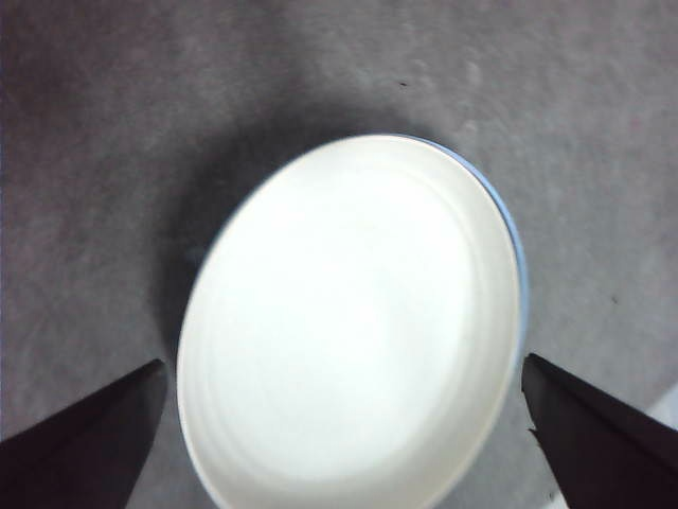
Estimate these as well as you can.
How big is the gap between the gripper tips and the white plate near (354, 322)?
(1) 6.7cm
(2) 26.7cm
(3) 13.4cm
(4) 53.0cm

(3) 13.4cm

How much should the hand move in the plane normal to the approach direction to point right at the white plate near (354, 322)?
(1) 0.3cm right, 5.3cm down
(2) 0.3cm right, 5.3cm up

(1) 0.3cm right, 5.3cm down

